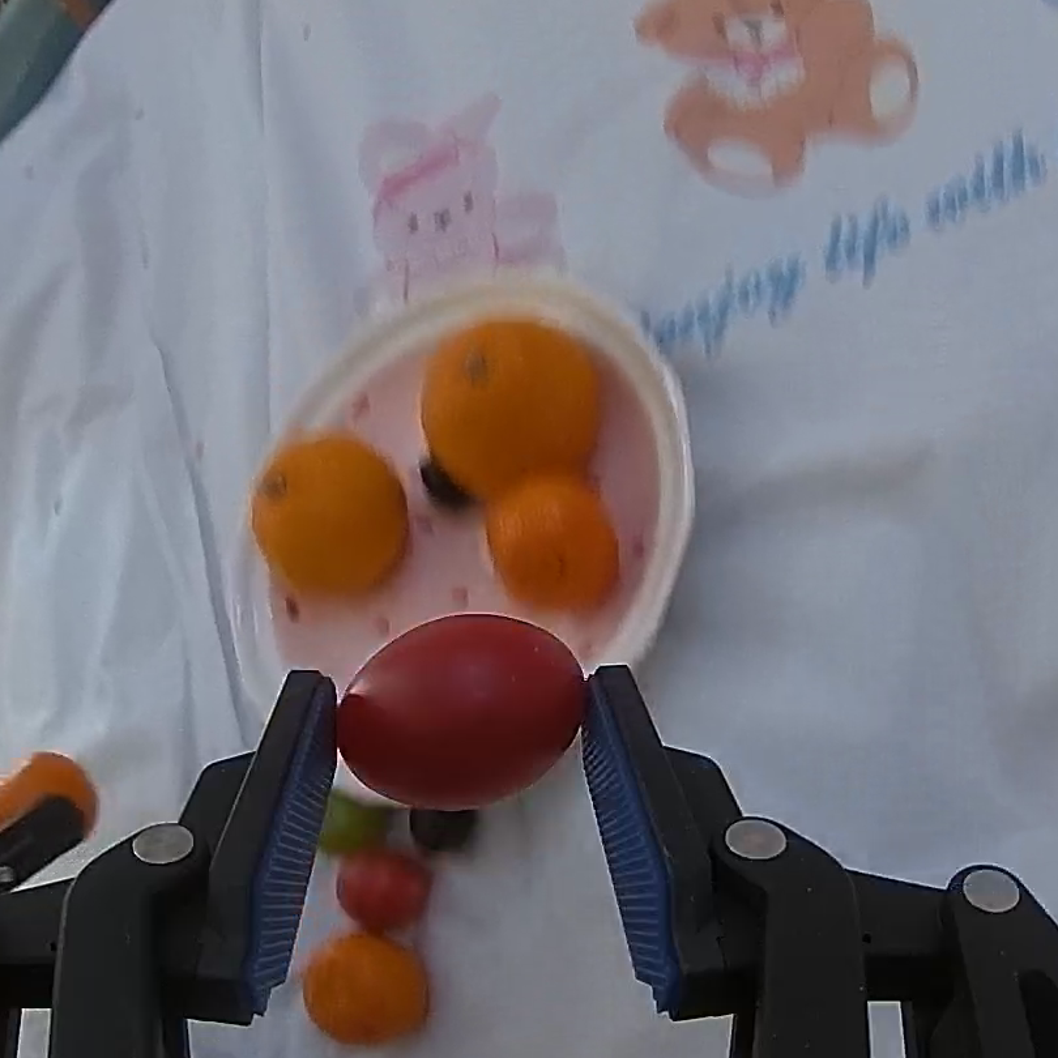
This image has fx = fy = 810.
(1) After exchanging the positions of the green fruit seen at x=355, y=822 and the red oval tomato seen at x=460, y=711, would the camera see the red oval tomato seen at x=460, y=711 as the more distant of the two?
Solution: Yes.
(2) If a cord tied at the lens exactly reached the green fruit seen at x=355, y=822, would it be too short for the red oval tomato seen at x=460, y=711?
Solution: No.
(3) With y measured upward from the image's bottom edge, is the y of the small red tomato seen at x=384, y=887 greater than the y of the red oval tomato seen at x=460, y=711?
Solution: No.
